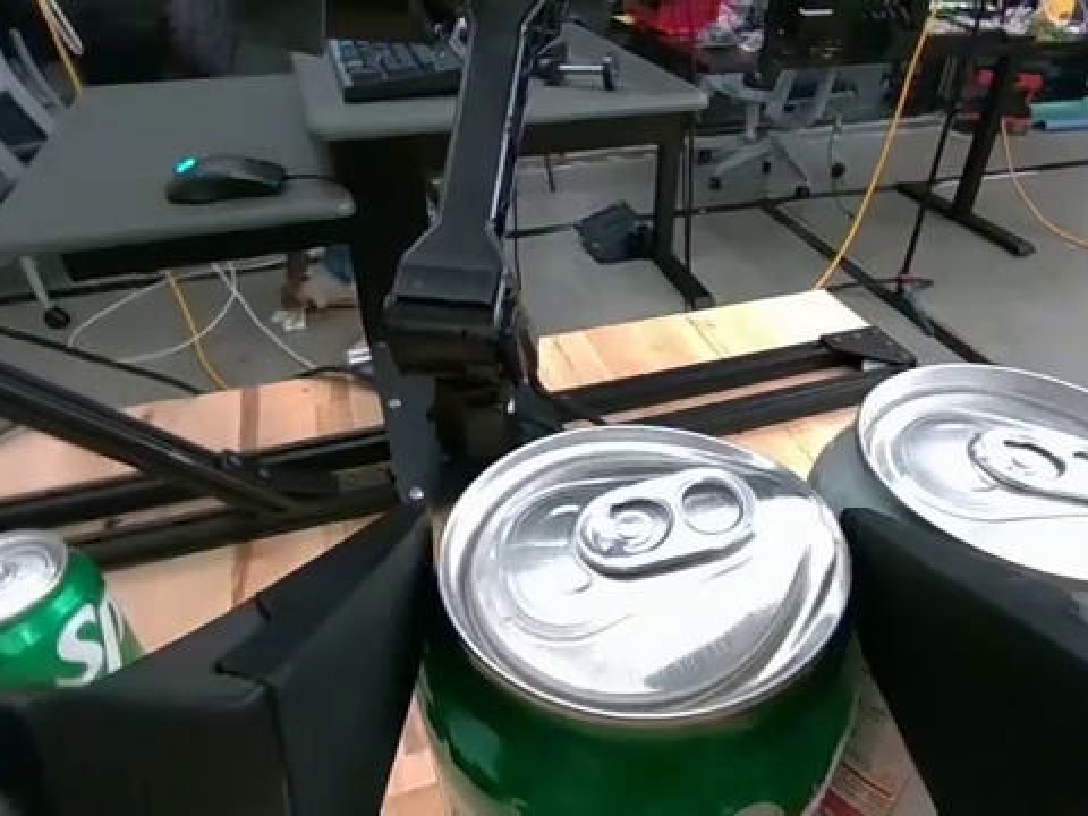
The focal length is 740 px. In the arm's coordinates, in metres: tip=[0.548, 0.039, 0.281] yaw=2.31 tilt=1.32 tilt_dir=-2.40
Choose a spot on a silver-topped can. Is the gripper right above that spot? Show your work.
Silver-topped can: pixel (1037, 511)
Where the gripper would land: (657, 530)
Offset right in the picture ~ 0.059 m
Offset up in the picture ~ 0.004 m
Picture right, in the arm's axes = (cos(yaw), sin(yaw)) = (cos(2.31), sin(2.31)) = (-0.674, 0.739)
Picture up, in the arm's axes = (-sin(yaw), cos(yaw)) = (-0.739, -0.674)
Move = offset right * picture right + offset up * picture up = 0.059 * (-0.674, 0.739) + 0.004 * (-0.739, -0.674) = (-0.043, 0.041) m
Target = tip + move = (0.548, 0.039) + (-0.043, 0.041) = (0.505, 0.080) m
Distance to move = sqrt((-0.043)**2 + 0.041**2) = 0.059 m
Lined up (within 0.02 m)? 0.059 >= 0.02, so no
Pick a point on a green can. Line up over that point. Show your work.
Green can: pixel (638, 601)
Where the gripper would land: (657, 530)
Offset right in the picture ~ -0.004 m
Offset up in the picture ~ -0.019 m
Picture right, in the arm's axes = (cos(yaw), sin(yaw)) = (cos(2.31), sin(2.31)) = (-0.674, 0.739)
Picture up, in the arm's axes = (-sin(yaw), cos(yaw)) = (-0.739, -0.674)
Move = offset right * picture right + offset up * picture up = -0.004 * (-0.674, 0.739) + (-0.019) * (-0.739, -0.674) = (0.017, 0.010) m
Target = tip + move = (0.548, 0.039) + (0.017, 0.010) = (0.565, 0.049) m
Distance to move = sqrt(0.017**2 + 0.010**2) = 0.01972 m
Lined up already (within 0.02 m)? 0.01972 < 0.02, so yes
